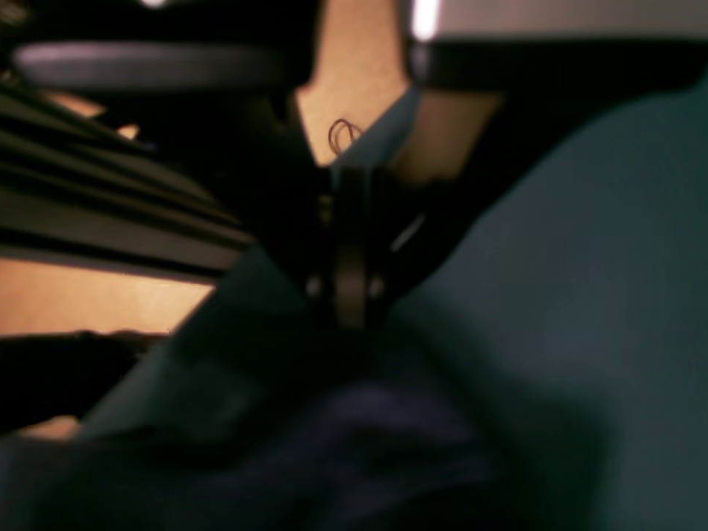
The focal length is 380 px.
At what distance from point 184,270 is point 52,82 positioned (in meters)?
0.248

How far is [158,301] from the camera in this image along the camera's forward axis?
1.198 meters

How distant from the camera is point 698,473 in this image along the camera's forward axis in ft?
0.287

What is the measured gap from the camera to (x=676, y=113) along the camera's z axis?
103 millimetres

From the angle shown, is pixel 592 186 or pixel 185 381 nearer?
pixel 592 186

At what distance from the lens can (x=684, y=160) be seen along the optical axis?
0.100 metres

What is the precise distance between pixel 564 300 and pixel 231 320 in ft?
0.356

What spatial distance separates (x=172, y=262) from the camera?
26.2cm

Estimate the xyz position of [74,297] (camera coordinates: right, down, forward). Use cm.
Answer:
(-92.4, 10.7, 132.3)

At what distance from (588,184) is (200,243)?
23.0 cm

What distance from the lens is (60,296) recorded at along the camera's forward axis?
134.8 centimetres

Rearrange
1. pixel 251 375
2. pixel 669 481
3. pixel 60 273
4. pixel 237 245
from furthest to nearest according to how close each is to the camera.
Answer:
1. pixel 60 273
2. pixel 237 245
3. pixel 251 375
4. pixel 669 481

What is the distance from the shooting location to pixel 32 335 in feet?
3.072

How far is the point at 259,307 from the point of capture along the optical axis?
0.449 feet

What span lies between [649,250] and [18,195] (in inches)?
9.09

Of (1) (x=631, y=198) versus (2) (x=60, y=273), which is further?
(2) (x=60, y=273)

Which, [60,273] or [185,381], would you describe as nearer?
[185,381]

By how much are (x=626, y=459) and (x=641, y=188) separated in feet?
0.220

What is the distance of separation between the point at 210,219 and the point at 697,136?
0.787ft

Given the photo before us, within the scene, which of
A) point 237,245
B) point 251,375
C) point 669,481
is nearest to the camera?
point 669,481

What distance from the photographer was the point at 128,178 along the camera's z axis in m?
0.208

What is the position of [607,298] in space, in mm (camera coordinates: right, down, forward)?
(64, 8, 99)

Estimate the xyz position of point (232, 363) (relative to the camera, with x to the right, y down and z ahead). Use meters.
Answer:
(-0.043, 0.035, 0.136)
